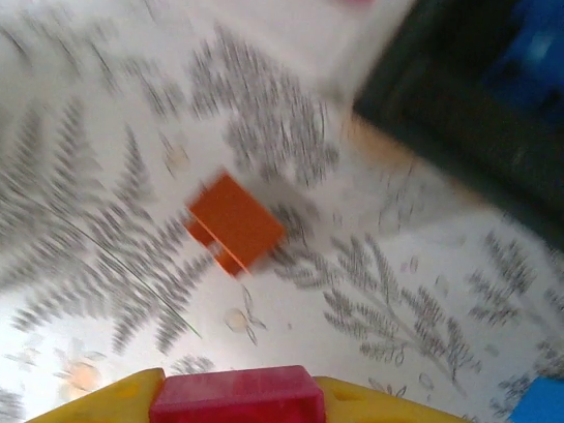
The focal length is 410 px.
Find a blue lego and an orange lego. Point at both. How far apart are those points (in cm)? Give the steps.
Blue lego: pixel (538, 412), depth ≈ 13.6 cm
Orange lego: pixel (235, 222), depth ≈ 13.7 cm
Offset across the image ≈ 12.1 cm
Depth offset = 13.7 - 13.6 = 0.1 cm
Total distance = √(offset across the image² + depth offset²) = √(12.1² + 0.1²) = 12.1 cm
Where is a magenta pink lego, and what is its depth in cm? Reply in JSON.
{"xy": [238, 417], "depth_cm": 7.0}
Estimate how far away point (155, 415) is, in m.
0.071
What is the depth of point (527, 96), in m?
0.143
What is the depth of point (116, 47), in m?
0.188
